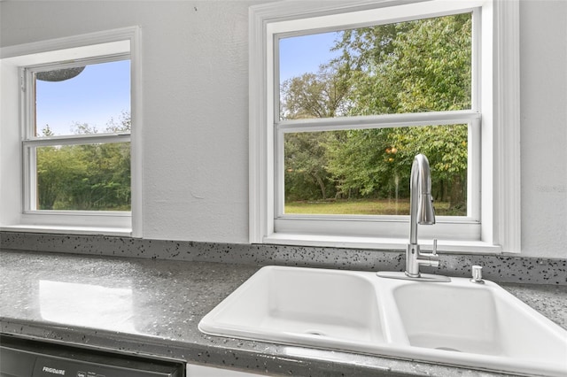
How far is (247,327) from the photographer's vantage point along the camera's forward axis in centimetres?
67

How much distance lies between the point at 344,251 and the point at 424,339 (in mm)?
402

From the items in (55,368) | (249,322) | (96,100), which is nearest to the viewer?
(55,368)

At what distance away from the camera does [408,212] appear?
1300 millimetres

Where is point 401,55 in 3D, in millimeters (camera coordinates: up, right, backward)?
(616, 547, -1320)

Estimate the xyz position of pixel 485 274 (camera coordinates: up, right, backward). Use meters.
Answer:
(-0.32, 0.75, -1.06)

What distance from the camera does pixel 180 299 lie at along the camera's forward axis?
880 millimetres

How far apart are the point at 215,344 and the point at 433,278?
78 cm

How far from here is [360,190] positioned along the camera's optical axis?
4.48 feet

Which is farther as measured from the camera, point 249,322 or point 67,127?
point 67,127

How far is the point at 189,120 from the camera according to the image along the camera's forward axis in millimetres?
1369

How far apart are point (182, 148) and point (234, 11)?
2.24 ft

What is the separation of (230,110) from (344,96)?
0.55m

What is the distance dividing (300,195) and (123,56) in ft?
4.36

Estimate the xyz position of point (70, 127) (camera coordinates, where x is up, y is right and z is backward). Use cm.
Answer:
(38, -134, -180)

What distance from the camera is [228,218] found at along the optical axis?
1.33m

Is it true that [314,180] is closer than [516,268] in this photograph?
No

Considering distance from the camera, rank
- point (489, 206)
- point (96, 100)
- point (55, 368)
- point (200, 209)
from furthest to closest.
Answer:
point (96, 100)
point (200, 209)
point (489, 206)
point (55, 368)

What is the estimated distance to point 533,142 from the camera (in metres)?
1.06

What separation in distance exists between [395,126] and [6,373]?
5.10 feet

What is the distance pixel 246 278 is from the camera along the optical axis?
1.10 meters

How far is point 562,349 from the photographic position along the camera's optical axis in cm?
62

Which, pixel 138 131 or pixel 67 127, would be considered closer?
pixel 138 131
